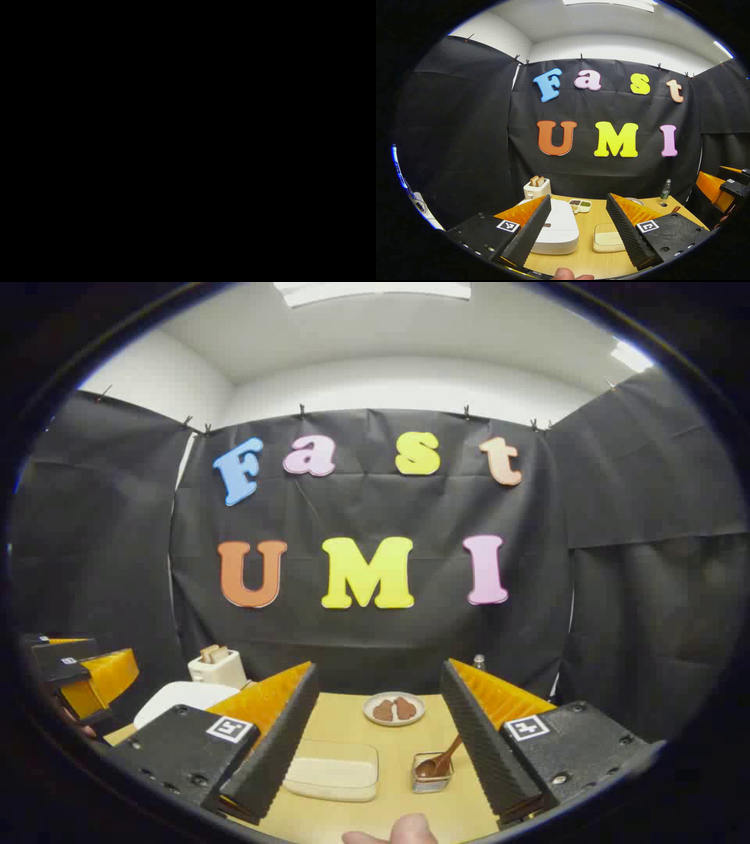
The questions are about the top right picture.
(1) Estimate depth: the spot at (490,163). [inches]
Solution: 31 in
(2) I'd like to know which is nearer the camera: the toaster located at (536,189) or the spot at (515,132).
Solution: the toaster located at (536,189)
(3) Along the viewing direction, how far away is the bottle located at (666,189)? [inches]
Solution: 19 in
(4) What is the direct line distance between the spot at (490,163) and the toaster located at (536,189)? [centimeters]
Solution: 43 cm
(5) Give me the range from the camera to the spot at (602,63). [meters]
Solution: 0.84 m
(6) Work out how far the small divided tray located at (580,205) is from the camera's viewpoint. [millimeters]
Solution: 661 mm
